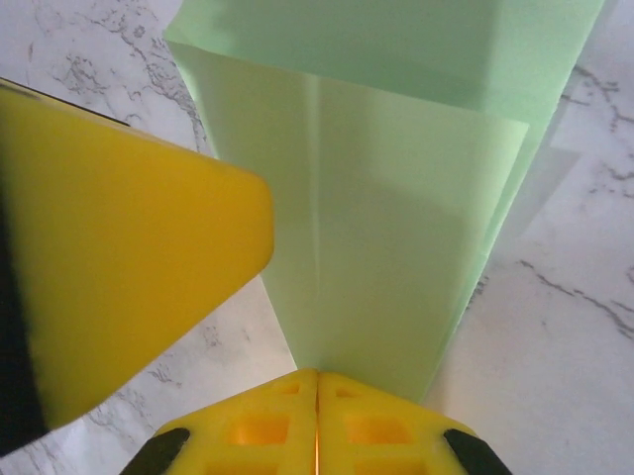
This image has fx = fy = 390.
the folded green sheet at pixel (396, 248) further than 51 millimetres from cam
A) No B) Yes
B) Yes
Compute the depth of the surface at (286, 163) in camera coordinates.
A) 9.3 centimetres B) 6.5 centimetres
A) 9.3 centimetres
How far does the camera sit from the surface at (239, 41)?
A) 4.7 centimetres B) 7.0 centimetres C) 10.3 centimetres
C) 10.3 centimetres
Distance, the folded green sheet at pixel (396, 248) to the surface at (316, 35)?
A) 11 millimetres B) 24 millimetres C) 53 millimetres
C) 53 millimetres
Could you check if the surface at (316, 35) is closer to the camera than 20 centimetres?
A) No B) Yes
B) Yes
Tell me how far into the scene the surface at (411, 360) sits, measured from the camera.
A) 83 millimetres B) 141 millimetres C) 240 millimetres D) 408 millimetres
A) 83 millimetres
